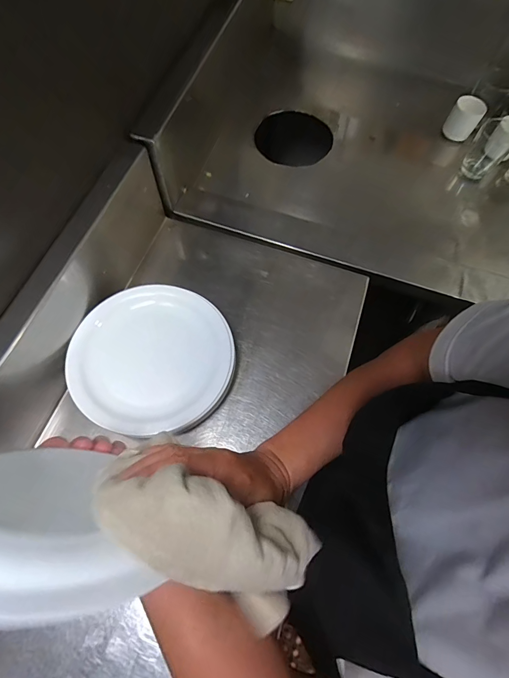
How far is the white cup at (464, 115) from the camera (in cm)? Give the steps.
Edges: (478, 97), (450, 141)
True size ≈ 11.4 cm
Apparent size = √((478 − 450)² + (141 − 97)²) = 52 px
Focal length ≈ 350 px
Depth = focal length × true size / apparent size = 350 × 11.4 / 52 = 76.7 cm
